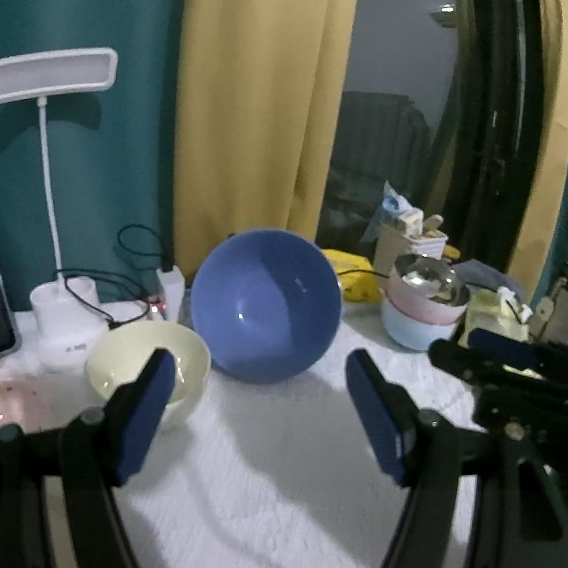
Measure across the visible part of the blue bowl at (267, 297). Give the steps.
True span ≈ 17.1 cm
Edges: (229, 238), (304, 370)
Span in the image = √((304 − 229)² + (370 − 238)²) = 152 px
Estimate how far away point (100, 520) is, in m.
0.041
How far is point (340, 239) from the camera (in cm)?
85.7
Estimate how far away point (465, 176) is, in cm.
92.0
